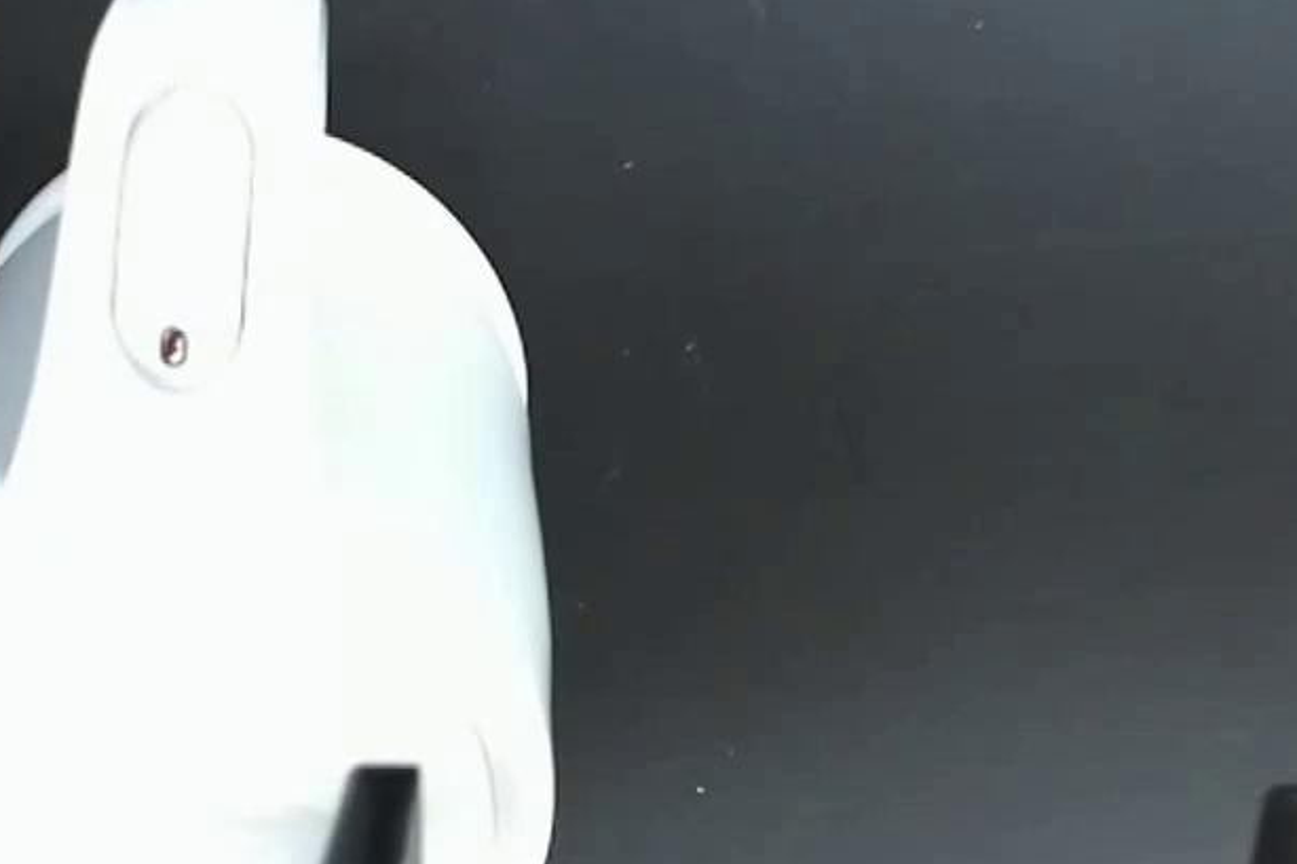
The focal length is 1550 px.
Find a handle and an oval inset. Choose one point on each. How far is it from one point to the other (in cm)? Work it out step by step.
Handle: at (216, 15), depth ≈ 21.5 cm
Oval inset: at (180, 231), depth ≈ 20.3 cm
Difference in the image plane ≈ 3.3 cm
Depth difference = 21.5 - 20.3 = 1.2 cm
Distance = √(difference in the image plane² + depth difference²) = √(3.3² + 1.2²) = 3.5 cm
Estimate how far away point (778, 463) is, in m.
0.42
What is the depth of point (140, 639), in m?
0.22
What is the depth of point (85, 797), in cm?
23.5
